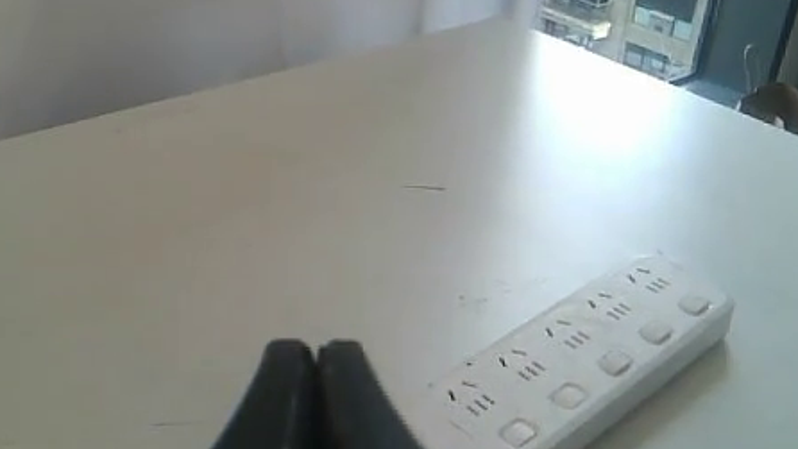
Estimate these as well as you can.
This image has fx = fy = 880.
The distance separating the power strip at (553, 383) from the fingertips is 37.9 centimetres.
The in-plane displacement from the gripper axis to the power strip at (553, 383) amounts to 13.1 centimetres right and 19.7 centimetres down.
